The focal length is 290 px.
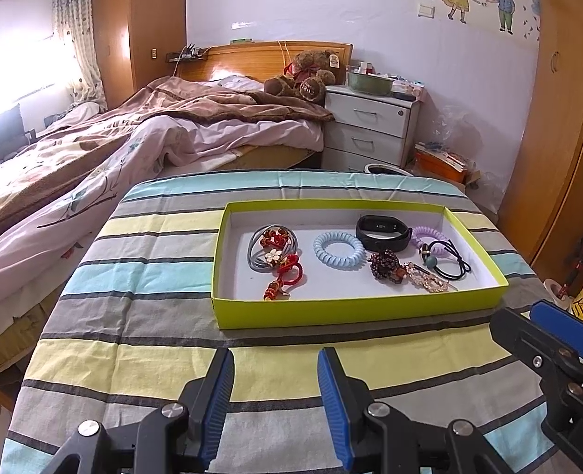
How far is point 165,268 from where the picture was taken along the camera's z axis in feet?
0.880

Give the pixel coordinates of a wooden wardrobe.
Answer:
(570, 141)

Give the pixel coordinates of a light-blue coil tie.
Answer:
(337, 247)

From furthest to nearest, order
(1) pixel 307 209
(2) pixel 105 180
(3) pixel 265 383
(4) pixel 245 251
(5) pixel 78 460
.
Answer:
1. (2) pixel 105 180
2. (1) pixel 307 209
3. (4) pixel 245 251
4. (3) pixel 265 383
5. (5) pixel 78 460

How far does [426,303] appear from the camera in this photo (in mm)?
216

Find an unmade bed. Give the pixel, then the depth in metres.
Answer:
[118,151], 0.598 metres

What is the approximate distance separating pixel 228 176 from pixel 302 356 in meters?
0.321

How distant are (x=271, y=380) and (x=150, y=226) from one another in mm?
252

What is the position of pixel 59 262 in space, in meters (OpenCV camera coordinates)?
(-0.503, 0.033, 0.475)

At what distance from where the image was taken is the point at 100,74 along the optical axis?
189.3 centimetres

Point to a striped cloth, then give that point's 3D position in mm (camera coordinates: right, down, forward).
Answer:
[141, 328], at (-124, 72, 204)

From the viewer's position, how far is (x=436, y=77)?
1271mm

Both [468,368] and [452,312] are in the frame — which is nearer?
[468,368]

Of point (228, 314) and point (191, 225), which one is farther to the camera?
point (191, 225)

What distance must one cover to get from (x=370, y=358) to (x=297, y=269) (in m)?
0.109

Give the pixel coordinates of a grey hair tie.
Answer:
[276,258]

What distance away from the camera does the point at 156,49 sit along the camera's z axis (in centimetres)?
177.7

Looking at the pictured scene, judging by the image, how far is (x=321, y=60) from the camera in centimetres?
133.0

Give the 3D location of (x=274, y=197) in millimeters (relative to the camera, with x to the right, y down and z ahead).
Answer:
(-24, -55, 394)

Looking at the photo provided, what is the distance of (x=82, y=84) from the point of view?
182.4cm

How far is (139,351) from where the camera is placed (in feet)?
0.611

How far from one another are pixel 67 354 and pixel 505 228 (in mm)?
1620

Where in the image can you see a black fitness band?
(383, 232)
